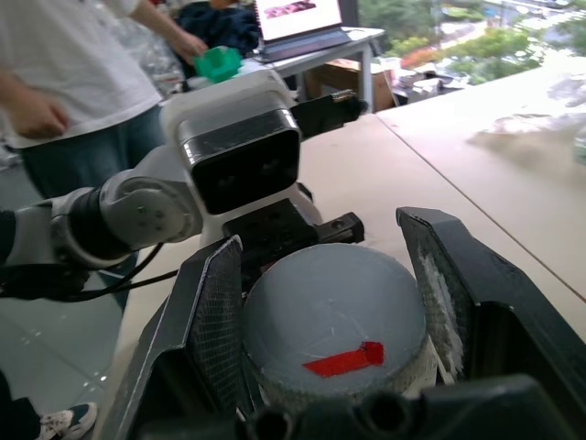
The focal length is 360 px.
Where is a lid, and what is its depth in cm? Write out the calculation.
Location: (335, 311)
Edges: (243, 340), (422, 307)
Size in pixels = √((422 - 243)² + (340 - 307)²) = 182 px
True size ≈ 4.6 cm
Depth = focal length × true size / size in pixels = 360 × 4.6 / 182 = 9.1 cm
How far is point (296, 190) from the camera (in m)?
0.18
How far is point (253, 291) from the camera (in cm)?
10.6
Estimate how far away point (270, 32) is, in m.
1.23
